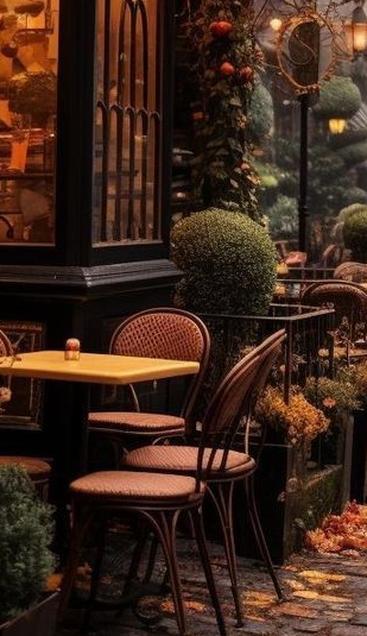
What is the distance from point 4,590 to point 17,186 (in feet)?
14.6

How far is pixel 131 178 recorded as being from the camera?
10453mm

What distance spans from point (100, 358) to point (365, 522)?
103 inches

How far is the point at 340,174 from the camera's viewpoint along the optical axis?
38.9 m

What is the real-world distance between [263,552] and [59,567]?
1.03 m

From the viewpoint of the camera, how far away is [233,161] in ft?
43.9

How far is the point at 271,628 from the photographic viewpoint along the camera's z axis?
24.5ft

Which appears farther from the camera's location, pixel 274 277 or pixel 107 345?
pixel 274 277

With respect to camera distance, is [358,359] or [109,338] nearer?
[109,338]

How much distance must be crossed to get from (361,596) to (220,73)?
616 cm

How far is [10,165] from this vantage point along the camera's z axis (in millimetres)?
9477

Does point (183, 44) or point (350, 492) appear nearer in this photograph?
point (350, 492)

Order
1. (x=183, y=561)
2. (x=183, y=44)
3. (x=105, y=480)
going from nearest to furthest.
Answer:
(x=105, y=480) → (x=183, y=561) → (x=183, y=44)

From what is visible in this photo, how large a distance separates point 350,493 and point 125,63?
3115 mm

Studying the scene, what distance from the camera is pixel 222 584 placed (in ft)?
26.9

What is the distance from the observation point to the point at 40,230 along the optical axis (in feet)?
30.9

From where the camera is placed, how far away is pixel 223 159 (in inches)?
524

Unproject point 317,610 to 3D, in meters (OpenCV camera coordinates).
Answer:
(0.64, 1.38, 7.83)

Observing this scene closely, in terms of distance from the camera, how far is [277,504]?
28.6 ft

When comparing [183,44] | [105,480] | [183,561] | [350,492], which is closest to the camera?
[105,480]

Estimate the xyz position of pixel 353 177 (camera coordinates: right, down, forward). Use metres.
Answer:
(4.26, -3.50, 40.25)

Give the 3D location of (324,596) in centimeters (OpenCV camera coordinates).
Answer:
(70, 136, 813)

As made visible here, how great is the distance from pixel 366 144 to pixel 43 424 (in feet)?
113
